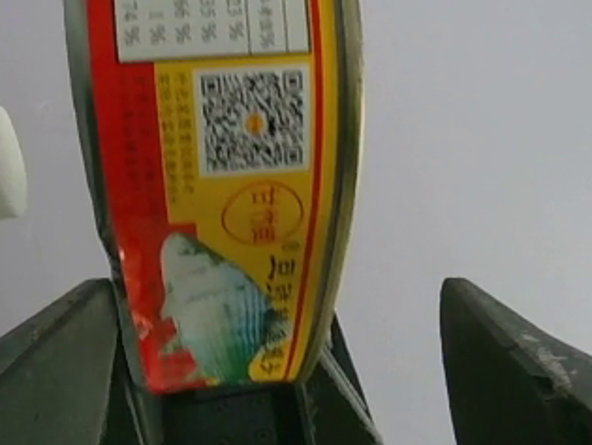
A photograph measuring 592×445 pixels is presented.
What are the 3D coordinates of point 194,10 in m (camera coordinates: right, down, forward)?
(-0.016, -0.033, 0.113)

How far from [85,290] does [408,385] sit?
0.577 meters

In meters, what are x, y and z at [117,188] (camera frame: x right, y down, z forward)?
(-0.030, -0.006, 0.121)

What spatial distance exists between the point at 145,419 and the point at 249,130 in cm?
12.7

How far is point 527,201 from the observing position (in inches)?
28.48

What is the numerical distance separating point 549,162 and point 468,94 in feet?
0.345

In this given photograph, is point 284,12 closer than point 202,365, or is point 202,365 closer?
point 284,12

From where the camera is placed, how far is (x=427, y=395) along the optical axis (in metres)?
0.680

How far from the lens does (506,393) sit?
102 mm

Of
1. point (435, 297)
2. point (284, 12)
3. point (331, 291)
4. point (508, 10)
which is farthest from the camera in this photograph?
point (508, 10)

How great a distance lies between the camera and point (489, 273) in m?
0.707

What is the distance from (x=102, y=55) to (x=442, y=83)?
65.5 centimetres

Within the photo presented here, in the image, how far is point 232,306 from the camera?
0.482 feet

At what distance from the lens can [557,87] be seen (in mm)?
748

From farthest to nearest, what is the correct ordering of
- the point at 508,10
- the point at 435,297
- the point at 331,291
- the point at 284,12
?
the point at 508,10 → the point at 435,297 → the point at 331,291 → the point at 284,12

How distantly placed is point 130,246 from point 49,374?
0.029 m

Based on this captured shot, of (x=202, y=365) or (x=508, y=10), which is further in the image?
(x=508, y=10)

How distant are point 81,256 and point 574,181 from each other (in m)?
0.483

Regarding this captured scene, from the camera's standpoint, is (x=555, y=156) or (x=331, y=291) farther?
(x=555, y=156)

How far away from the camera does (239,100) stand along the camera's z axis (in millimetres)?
116

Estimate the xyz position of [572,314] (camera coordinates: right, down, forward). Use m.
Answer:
(0.266, 0.088, 0.711)

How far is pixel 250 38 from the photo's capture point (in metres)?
0.114

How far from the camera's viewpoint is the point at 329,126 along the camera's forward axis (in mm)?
120
